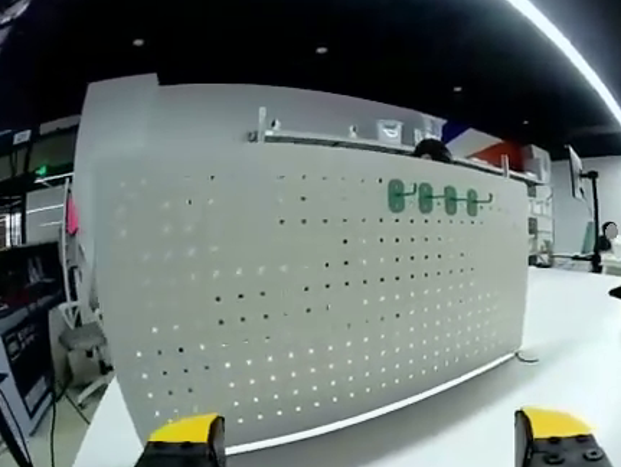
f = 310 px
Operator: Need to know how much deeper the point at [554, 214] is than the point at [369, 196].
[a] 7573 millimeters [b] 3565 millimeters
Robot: b
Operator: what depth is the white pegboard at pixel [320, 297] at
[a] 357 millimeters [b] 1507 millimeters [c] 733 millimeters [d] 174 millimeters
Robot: a
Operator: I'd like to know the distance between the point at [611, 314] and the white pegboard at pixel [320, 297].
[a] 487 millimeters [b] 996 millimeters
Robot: b
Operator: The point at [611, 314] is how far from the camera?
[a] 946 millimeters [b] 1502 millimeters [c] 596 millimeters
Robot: c
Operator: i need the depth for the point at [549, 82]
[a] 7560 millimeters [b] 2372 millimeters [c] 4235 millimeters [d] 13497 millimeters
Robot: b
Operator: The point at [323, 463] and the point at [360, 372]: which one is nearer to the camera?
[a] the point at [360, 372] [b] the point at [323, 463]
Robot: b
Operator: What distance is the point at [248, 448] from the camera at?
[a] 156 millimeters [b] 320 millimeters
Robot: b
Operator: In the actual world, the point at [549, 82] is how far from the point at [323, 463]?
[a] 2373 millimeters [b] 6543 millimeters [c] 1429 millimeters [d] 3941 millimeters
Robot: d
